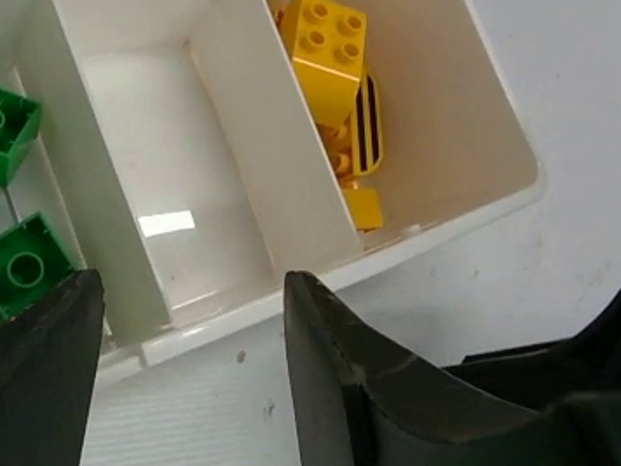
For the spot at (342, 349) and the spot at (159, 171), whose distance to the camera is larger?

The spot at (159, 171)

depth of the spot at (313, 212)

Roughly 11.2 in

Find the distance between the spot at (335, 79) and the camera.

Roughly 11.3 in

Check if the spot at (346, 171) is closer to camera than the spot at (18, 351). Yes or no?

No

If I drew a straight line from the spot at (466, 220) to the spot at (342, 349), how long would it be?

Roughly 7.1 in

